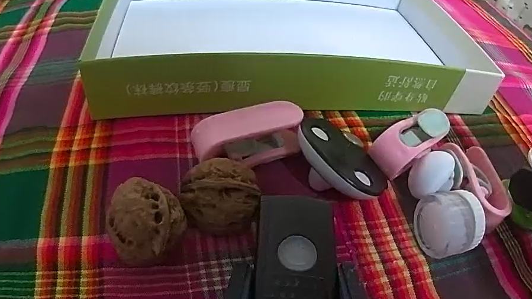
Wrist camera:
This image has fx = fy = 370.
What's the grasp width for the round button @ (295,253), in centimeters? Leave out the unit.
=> 1.2
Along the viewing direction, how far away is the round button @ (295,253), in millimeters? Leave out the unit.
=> 115
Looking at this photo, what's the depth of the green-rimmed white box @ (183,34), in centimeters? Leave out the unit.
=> 21.9
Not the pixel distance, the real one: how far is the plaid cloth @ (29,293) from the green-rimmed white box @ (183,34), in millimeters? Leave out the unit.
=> 181
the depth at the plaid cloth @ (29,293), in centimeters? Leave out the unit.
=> 10.7
